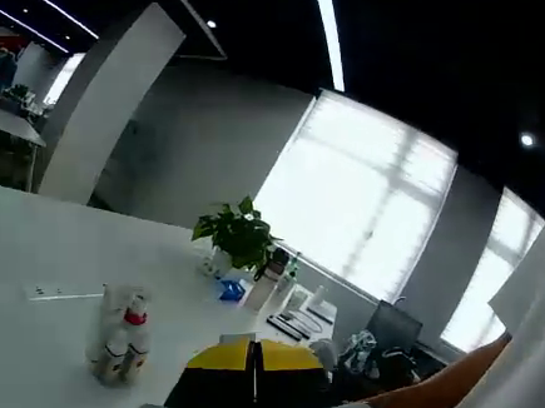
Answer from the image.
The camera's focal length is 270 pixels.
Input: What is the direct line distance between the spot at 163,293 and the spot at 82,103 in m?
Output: 2.31
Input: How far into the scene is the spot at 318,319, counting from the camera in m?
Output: 1.32
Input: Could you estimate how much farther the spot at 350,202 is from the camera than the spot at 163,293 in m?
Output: 1.84
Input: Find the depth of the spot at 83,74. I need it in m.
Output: 2.00
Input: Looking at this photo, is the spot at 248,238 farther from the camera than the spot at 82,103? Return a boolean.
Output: False
